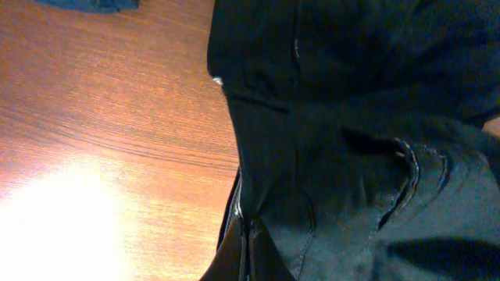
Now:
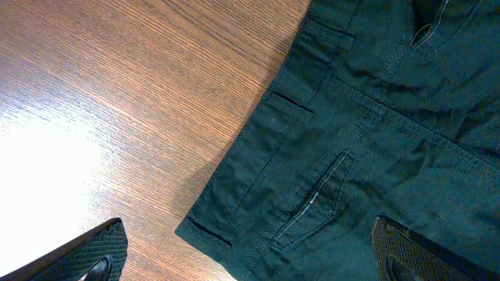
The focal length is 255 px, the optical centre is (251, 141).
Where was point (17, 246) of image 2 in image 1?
out of view
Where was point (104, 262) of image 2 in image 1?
on the gripper
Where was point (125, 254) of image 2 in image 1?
on the gripper
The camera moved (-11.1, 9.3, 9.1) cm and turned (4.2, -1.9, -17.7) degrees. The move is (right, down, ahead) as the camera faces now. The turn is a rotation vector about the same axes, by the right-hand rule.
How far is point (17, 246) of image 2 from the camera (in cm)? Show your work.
Same point in image 1: out of view, so can't triangulate
Depth by eye ≈ 27.9 cm
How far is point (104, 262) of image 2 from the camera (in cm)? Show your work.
Same point in image 1: it moves with the camera, so can't triangulate
Depth by eye ≈ 8.2 cm
